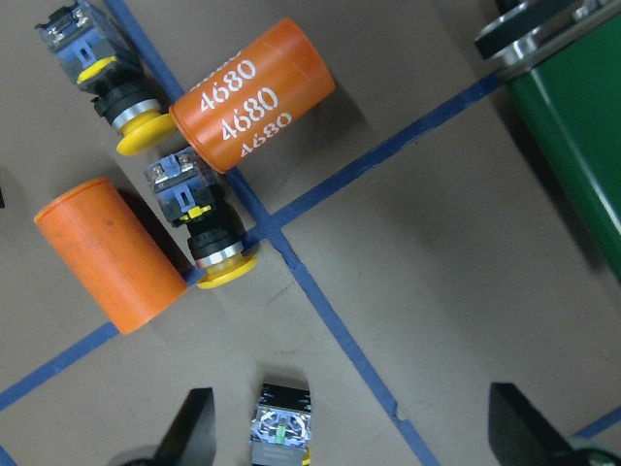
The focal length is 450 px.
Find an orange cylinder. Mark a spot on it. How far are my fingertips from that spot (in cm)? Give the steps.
Where the fingertips would meet: at (348, 396), depth ≈ 16.0 cm
Orange cylinder: at (278, 77), depth ≈ 22.9 cm
Ahead = object depth - fingertip depth = 22.9 - 16.0 = 6.9 cm
Right of the fingertips ≈ -3.0 cm
Down from the fingertips ≈ -13.8 cm
Straight-line distance = √(ahead² + right² + down²) = √(6.9² + (-3.0)² + (-13.8)²) = 15.7 cm
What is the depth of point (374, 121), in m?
0.27
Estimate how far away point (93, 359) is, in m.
0.29
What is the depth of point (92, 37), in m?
0.23
